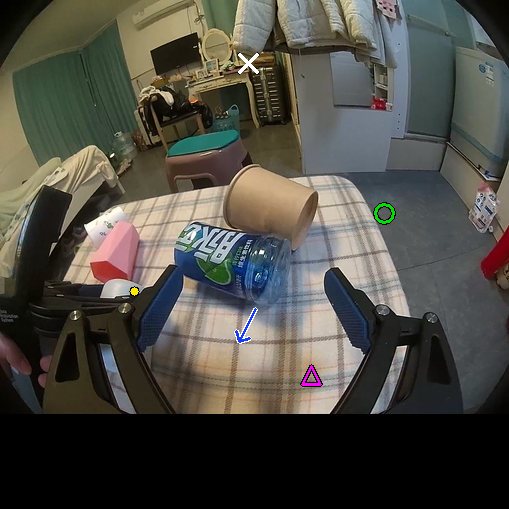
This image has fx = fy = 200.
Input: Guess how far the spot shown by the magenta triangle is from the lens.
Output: In camera coordinates, the spot shown by the magenta triangle has a depth of 12.6 cm.
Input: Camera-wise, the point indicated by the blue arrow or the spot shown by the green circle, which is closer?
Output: Between the point indicated by the blue arrow and the spot shown by the green circle, the one that comes first in depth is the point indicated by the blue arrow.
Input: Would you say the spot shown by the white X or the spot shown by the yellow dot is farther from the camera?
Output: Of the pair the spot shown by the white X and the spot shown by the yellow dot, the one farther out is the spot shown by the white X.
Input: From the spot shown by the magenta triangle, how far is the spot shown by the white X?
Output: A string stretched from the spot shown by the magenta triangle to the spot shown by the white X would measure 252.1 cm.
